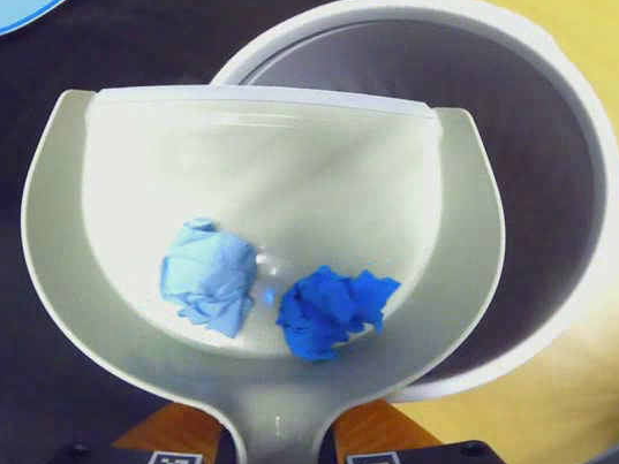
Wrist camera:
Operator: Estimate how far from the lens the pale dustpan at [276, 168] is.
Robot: The pale dustpan at [276, 168] sits 15.8 centimeters from the camera.
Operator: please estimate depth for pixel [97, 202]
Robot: Pixel [97, 202] lies at roughly 14.3 centimeters from the camera.
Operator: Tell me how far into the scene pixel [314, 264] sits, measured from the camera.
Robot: The range from the camera to pixel [314, 264] is 15.5 centimeters.
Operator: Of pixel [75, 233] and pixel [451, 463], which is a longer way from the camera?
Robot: Comparing how far pixel [75, 233] and pixel [451, 463] are from the camera, the farther is pixel [75, 233].
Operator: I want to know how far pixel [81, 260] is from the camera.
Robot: The distance from the camera to pixel [81, 260] is 13.0 centimeters.
